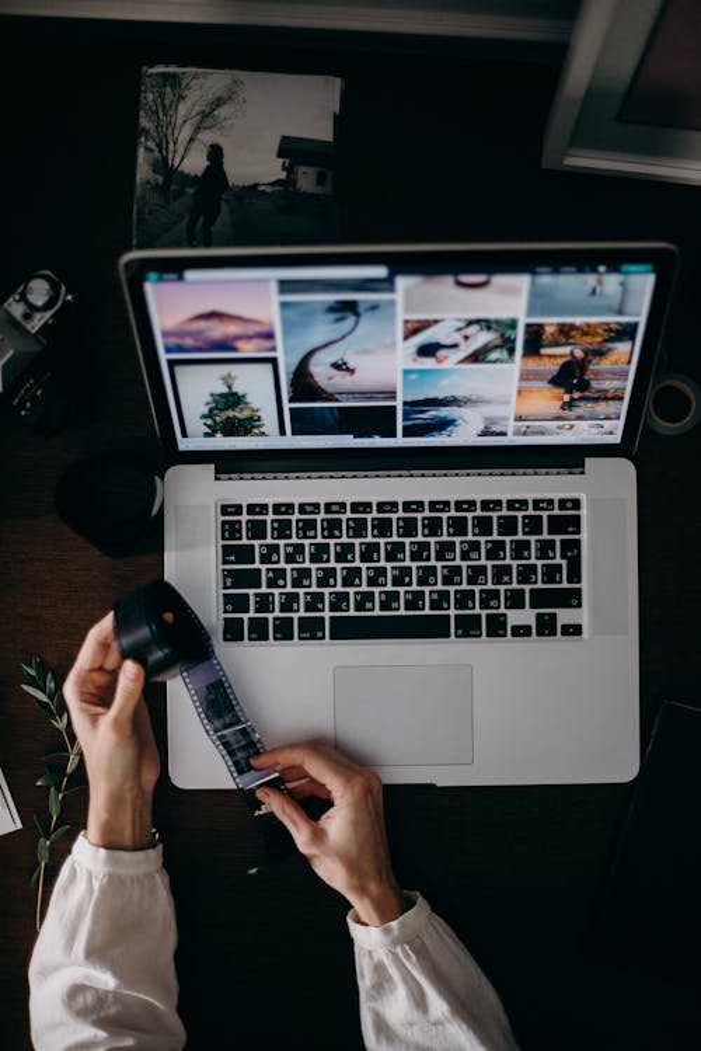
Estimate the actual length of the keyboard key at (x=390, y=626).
About 0.089m, I think.
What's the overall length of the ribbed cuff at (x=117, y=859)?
About 0.066m, I think.
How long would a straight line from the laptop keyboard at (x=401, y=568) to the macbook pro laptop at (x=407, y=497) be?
approx 0.054m
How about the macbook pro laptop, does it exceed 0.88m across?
nope
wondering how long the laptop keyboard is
Around 0.270m, longest side.
